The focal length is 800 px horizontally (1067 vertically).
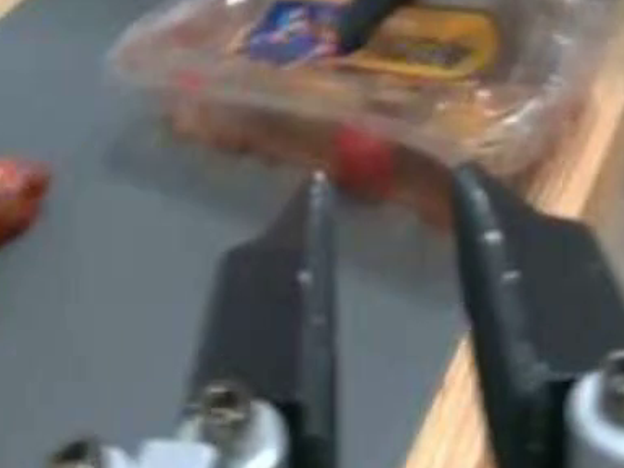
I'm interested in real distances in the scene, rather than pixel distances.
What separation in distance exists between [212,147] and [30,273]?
3.21 inches

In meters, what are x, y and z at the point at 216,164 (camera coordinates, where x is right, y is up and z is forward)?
(-0.038, 0.022, 0.324)

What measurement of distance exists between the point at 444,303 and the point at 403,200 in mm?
41

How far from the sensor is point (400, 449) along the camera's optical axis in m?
0.215

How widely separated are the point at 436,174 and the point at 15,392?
15.3 centimetres

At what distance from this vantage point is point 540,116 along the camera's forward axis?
260 mm

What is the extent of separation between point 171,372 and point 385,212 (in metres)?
0.083

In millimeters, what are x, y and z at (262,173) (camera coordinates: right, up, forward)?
(-19, 18, 312)

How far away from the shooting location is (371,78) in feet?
0.954

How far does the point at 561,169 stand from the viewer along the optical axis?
26.3 cm

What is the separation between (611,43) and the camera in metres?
0.296

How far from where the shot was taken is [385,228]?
27.0cm

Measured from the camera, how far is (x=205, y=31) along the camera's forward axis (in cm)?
34.7

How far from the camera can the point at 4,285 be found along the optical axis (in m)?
0.314

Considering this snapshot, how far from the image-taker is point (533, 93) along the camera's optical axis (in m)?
0.266

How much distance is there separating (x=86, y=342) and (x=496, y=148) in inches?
5.83

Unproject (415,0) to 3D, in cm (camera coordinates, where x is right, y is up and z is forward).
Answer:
(4.2, 7.0, 31.3)

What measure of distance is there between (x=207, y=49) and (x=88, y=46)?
0.125 metres
